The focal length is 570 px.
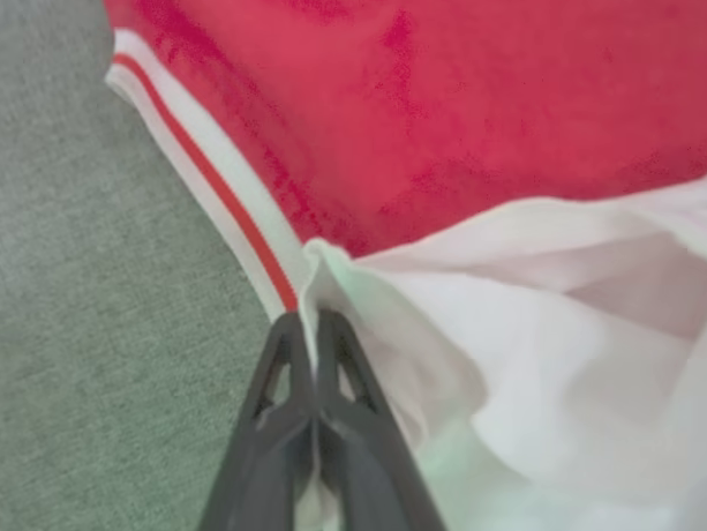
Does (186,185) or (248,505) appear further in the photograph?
(186,185)

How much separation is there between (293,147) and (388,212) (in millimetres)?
29

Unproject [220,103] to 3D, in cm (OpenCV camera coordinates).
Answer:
(-3.4, -4.2, 13.9)

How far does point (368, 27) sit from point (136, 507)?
133 mm

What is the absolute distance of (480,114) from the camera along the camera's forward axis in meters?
0.14

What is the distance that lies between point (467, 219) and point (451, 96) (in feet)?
0.11

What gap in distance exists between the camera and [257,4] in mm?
142

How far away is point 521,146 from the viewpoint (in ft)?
0.48

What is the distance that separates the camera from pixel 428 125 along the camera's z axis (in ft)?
0.47

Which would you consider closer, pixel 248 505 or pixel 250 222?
pixel 248 505

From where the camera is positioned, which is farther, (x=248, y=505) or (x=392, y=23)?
(x=392, y=23)

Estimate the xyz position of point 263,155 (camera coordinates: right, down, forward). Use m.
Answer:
(-0.023, -0.028, 0.139)

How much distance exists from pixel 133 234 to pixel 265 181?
3.8cm

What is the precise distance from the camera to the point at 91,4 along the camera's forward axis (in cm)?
15.2

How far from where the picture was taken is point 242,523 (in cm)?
6.2

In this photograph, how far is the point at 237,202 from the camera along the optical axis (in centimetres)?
13.6

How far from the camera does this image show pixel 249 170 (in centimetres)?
13.7

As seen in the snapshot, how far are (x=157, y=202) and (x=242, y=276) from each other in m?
0.03

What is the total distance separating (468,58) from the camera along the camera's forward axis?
0.15 metres

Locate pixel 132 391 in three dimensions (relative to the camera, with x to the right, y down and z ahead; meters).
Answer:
(-0.055, 0.031, 0.136)

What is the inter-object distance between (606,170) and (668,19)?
48mm
